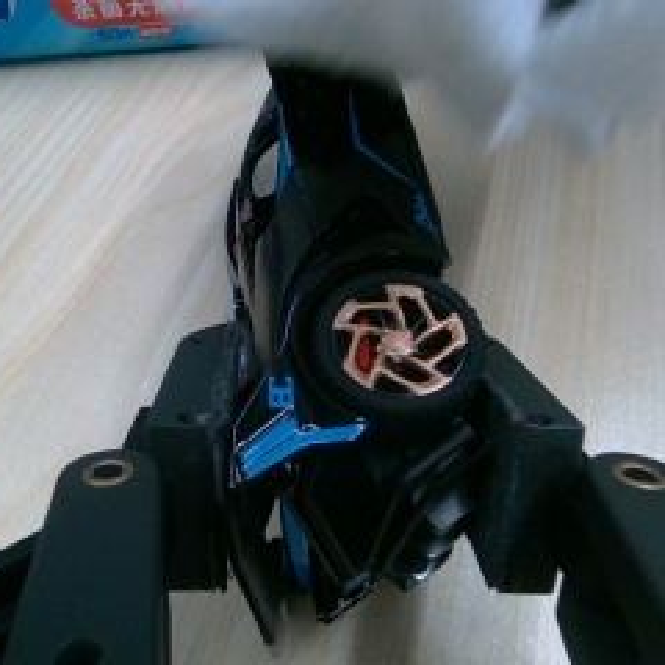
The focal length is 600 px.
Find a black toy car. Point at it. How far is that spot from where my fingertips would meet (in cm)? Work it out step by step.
Where the fingertips would meet: pixel (333, 372), depth: about 11.4 cm
Black toy car: pixel (361, 367), depth: about 7.9 cm
Forward = object depth - fingertip depth = 7.9 - 11.4 = -3.5 cm
Right of the fingertips: about 0.1 cm
Down from the fingertips: about -0.3 cm
Distance = sqrt(forward^2 + right^2 + down^2) = sqrt((-3.5)^2 + 0.1^2 + (-0.3)^2) = 3.5 cm
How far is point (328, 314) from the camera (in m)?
0.080
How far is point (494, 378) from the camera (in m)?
0.082
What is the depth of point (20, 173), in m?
0.203
